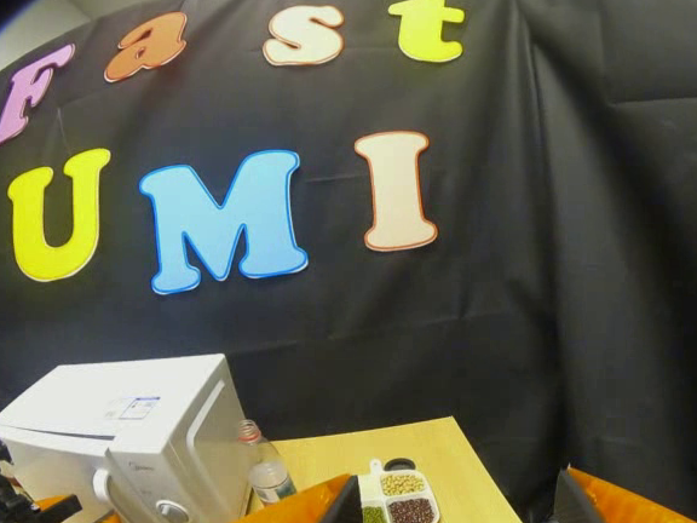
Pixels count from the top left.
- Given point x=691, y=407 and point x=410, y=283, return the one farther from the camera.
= point x=410, y=283
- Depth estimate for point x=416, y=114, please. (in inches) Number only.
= 32.3
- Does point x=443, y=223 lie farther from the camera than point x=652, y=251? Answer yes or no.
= Yes
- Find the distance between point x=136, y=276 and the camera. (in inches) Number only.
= 30.5
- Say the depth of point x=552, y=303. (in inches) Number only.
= 29.7
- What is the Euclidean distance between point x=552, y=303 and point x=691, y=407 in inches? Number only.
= 16.0
